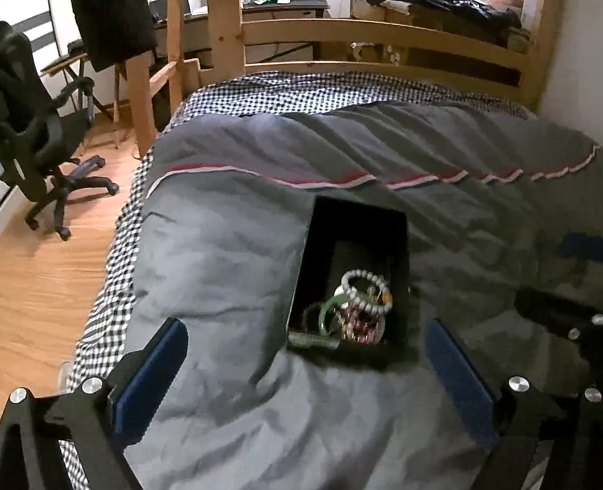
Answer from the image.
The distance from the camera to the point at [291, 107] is 70.7 cm.
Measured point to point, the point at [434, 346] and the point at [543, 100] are 125.8 cm apart.
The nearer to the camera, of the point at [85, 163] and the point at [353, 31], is the point at [353, 31].
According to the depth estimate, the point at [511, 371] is 26.8 cm from the camera.
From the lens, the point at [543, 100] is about 78.6 cm away.
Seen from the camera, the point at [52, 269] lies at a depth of 102.5 cm.
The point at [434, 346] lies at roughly 10.2 cm from the camera.
